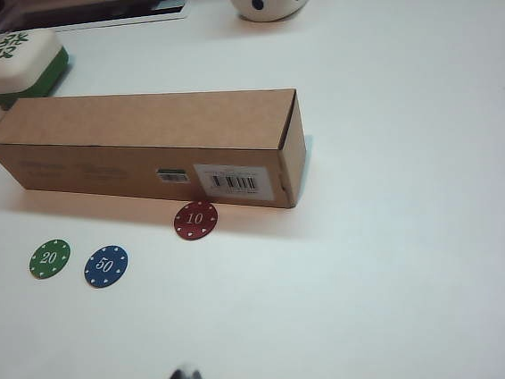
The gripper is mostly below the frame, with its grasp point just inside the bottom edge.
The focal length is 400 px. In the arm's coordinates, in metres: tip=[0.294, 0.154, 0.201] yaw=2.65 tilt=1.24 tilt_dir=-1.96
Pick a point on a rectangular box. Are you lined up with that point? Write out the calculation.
Rectangular box: at (140, 134)
Where the gripper would land if lowered straight down: below the picture
Offset right in the picture ≈ -0.096 m
Offset up in the picture ≈ 0.222 m
Picture right, in the arm's axes = (cos(yaw), sin(yaw)) = (cos(2.65), sin(2.65)) = (-0.882, 0.472)
Picture up, in the arm's axes = (-sin(yaw), cos(yaw)) = (-0.472, -0.882)
Move = offset right · picture right + offset up · picture up = -0.096 · (-0.882, 0.472) + 0.222 · (-0.472, -0.882) = (-0.020, -0.241) m
Target = tip + move = (0.294, 0.154) + (-0.020, -0.241) = (0.274, -0.087) m
Distance to move = √((-0.020)² + (-0.241)²) = 0.242 m
Lined up (within 0.02 m)? 0.242 ≥ 0.02, so no
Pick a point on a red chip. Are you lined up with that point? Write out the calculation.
Red chip: at (194, 221)
Where the gripper would land if lowered straight down: below the picture
Offset right in the picture ≈ -0.070 m
Offset up in the picture ≈ 0.180 m
Picture right, in the arm's axes = (cos(yaw), sin(yaw)) = (cos(2.65), sin(2.65)) = (-0.882, 0.472)
Picture up, in the arm's axes = (-sin(yaw), cos(yaw)) = (-0.472, -0.882)
Move = offset right · picture right + offset up · picture up = -0.070 · (-0.882, 0.472) + 0.180 · (-0.472, -0.882) = (-0.023, -0.192) m
Target = tip + move = (0.294, 0.154) + (-0.023, -0.192) = (0.271, -0.038) m
Distance to move = √((-0.023)² + (-0.192)²) = 0.193 m
Lined up (within 0.02 m)? 0.193 ≥ 0.02, so no
